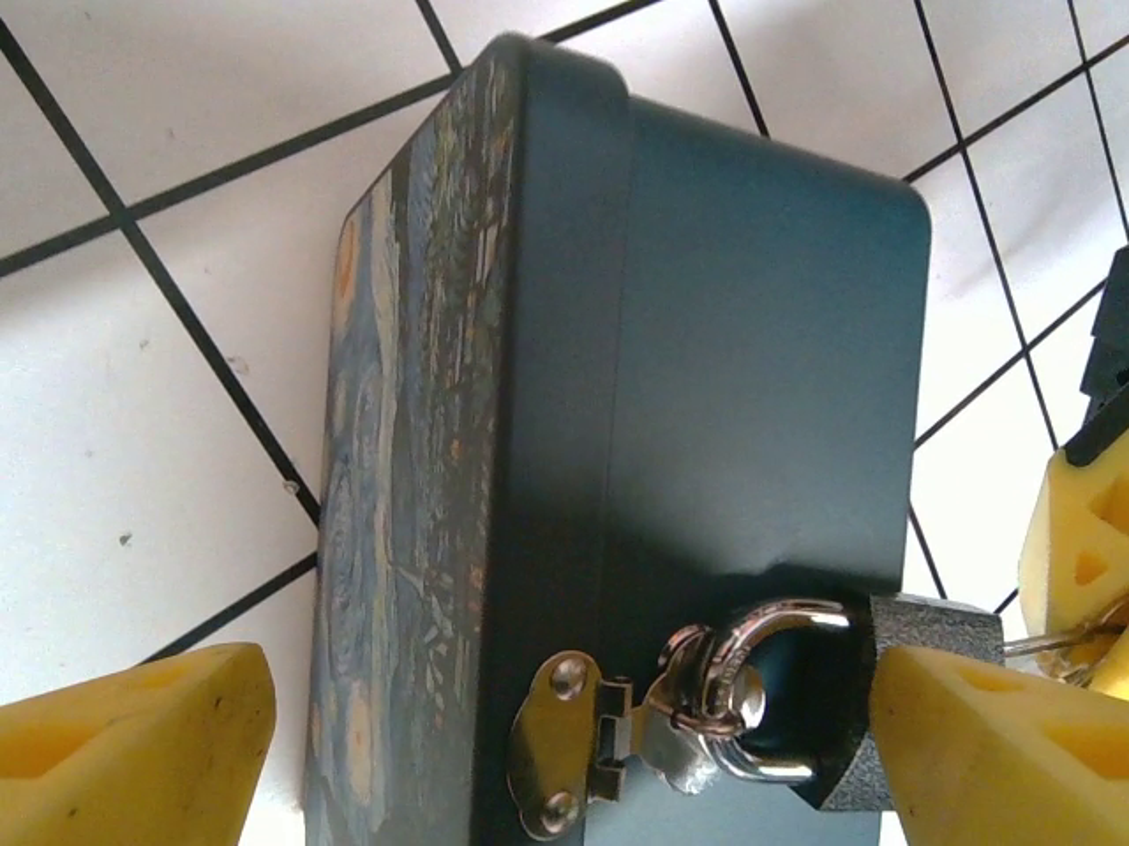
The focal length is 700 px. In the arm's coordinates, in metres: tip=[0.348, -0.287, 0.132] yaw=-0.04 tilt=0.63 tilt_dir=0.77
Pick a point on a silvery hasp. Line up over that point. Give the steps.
Silvery hasp: at (551, 785)
Where the gripper would land: (571, 681)
Gap right in the picture ≈ -0.007 m
Gap up in the picture ≈ -0.009 m
Picture right, in the arm's axes = (cos(yaw), sin(yaw)) = (cos(-0.04), sin(-0.04)) = (0.999, -0.040)
Picture up, in the arm's axes = (-sin(yaw), cos(yaw)) = (0.040, 0.999)
Move = gap right * picture right + gap up * picture up = -0.007 * (0.999, -0.040) + (-0.009) * (0.040, 0.999) = (-0.007, -0.009) m
Goal = tip + move = (0.348, -0.287) + (-0.007, -0.009) = (0.341, -0.296) m
Length of the move = sqrt((-0.007)^2 + (-0.009)^2) = 0.011 m
Already lined up (within 0.02 m)? 0.011 < 0.02, so yes
